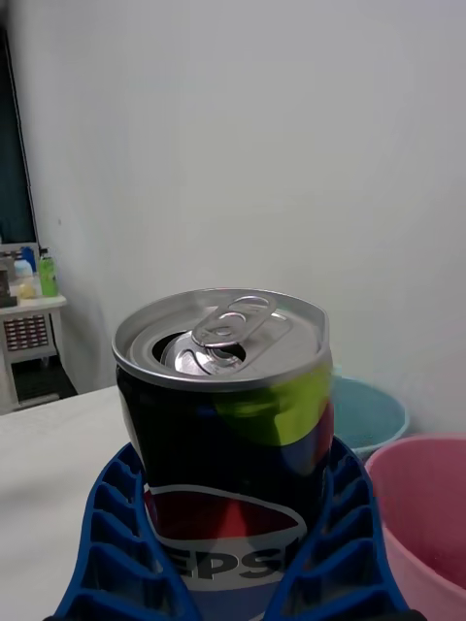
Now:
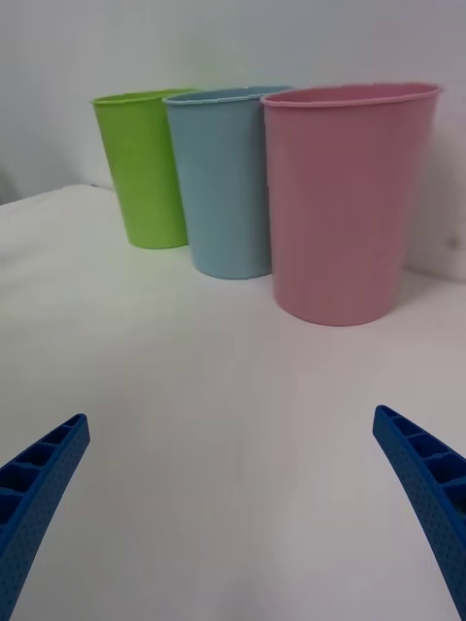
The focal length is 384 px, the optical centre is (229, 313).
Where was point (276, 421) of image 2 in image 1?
out of view
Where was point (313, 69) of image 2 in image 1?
[432, 387]
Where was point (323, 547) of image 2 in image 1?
out of view
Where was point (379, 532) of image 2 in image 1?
out of view
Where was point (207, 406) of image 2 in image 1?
out of view
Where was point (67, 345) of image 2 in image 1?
out of view
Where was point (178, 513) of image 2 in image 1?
out of view
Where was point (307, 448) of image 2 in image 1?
out of view
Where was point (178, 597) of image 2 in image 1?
out of view
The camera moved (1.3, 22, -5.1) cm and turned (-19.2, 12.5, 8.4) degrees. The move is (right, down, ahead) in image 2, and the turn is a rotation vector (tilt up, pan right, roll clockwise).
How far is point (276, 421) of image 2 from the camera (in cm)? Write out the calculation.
Same point in image 1: out of view, so can't triangulate
Depth: about 32.0 cm
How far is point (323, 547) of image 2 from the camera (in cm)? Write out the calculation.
Same point in image 1: out of view, so can't triangulate
Depth: about 23.5 cm
